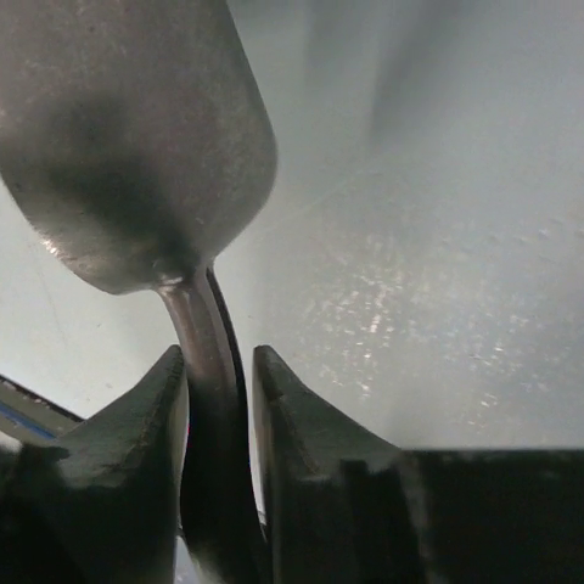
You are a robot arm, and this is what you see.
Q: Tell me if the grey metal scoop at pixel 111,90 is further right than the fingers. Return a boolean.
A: False
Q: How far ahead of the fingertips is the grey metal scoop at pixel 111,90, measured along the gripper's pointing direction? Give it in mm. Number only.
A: 7
